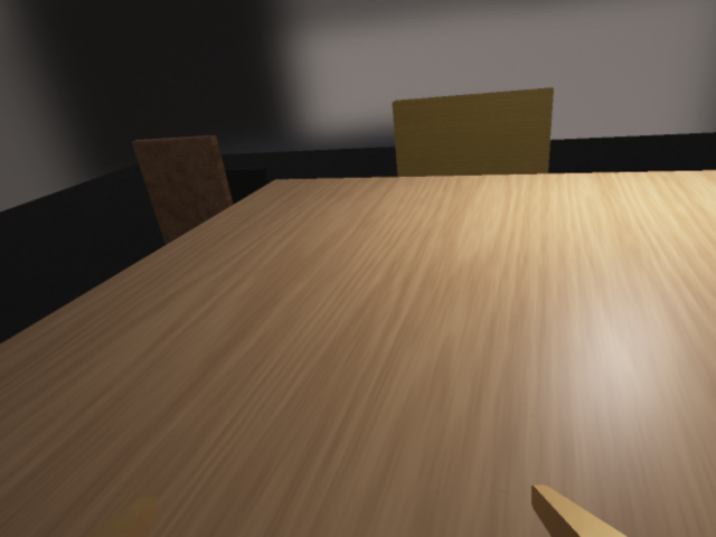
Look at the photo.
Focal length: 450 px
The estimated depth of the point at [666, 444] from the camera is 228 mm.
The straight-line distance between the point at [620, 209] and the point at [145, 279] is 523 mm.
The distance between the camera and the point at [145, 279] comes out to 485 mm.
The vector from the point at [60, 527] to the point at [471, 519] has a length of 201 mm.
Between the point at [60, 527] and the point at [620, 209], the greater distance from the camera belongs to the point at [620, 209].
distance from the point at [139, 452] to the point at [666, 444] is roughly 285 mm
